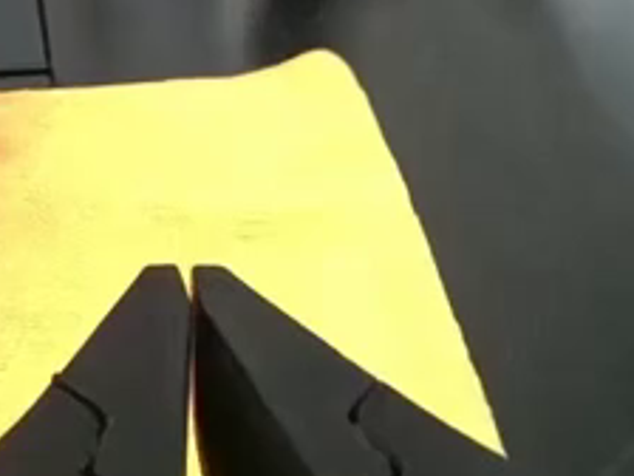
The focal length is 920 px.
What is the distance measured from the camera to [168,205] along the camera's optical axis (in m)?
0.377

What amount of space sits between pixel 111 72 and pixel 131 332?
42.6cm

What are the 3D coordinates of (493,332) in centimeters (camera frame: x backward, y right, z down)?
(-32.4, 5.5, 3.0)

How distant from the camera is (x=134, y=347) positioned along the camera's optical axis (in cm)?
8.1

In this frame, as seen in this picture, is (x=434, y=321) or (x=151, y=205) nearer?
(x=434, y=321)

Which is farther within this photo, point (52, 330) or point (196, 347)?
point (52, 330)

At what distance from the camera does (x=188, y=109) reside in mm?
444

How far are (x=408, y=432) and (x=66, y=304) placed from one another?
0.271 metres

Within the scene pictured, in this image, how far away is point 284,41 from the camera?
0.513 meters

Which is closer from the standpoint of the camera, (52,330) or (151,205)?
(52,330)

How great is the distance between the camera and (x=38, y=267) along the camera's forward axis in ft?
1.115

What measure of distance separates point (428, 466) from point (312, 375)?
0.61 inches

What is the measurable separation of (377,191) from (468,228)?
38mm

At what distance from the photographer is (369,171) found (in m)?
0.396

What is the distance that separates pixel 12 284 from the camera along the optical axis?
33.1 centimetres

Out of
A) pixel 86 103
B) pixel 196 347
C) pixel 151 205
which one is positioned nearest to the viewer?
pixel 196 347

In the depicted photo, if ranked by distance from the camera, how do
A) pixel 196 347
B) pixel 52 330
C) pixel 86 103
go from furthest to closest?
pixel 86 103 → pixel 52 330 → pixel 196 347

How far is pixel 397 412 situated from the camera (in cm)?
7.3

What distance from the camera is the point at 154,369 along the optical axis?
7.7 cm

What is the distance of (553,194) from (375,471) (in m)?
0.338

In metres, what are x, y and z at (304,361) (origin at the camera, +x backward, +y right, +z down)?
(-0.081, -0.002, 0.010)

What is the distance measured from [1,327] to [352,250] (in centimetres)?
13.1

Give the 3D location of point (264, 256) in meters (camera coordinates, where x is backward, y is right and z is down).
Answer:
(-0.348, -0.021, 0.007)
